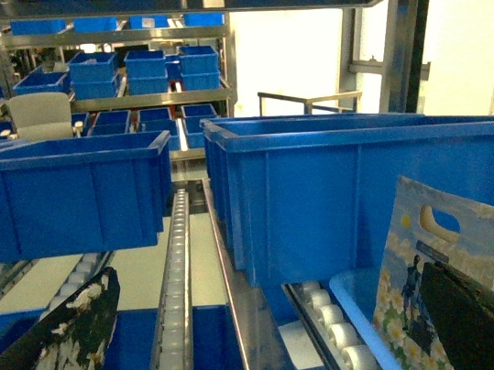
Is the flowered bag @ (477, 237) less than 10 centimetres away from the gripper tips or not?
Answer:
no
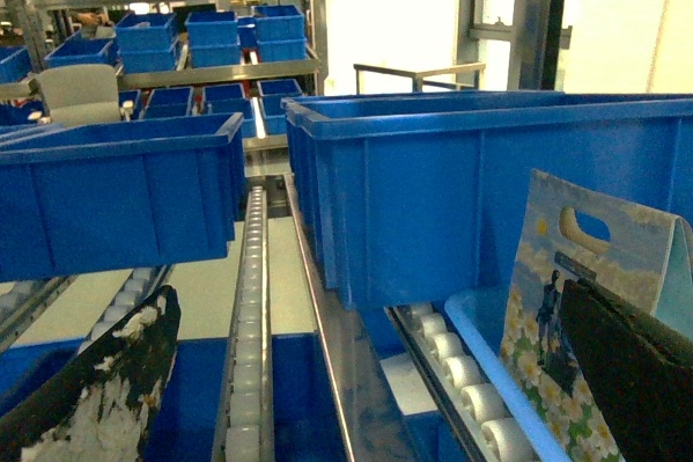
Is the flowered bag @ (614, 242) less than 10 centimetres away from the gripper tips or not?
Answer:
no
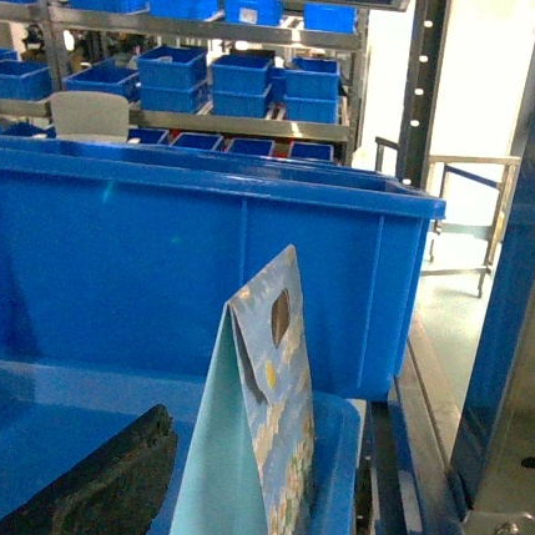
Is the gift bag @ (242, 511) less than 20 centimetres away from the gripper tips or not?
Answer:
yes
